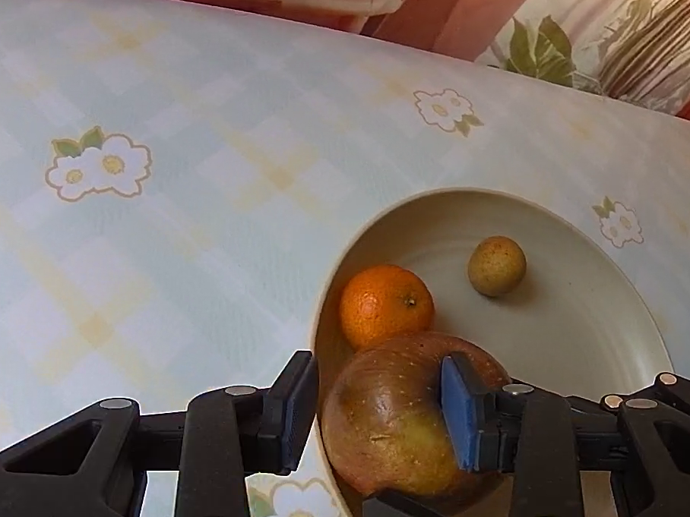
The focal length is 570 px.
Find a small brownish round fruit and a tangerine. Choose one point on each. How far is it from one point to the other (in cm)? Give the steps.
Small brownish round fruit: at (497, 263), depth: about 25.1 cm
Tangerine: at (383, 301), depth: about 20.2 cm
Difference across the image: about 5.2 cm
Depth difference = 25.1 - 20.2 = 4.9 cm
Distance = sqrt(difference across the image^2 + depth difference^2) = sqrt(5.2^2 + 4.9^2) = 7.1 cm
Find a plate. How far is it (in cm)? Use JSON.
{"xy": [577, 329], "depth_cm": 27.9}
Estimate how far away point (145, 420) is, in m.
0.096
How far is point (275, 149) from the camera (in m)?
0.263
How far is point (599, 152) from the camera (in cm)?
38.8
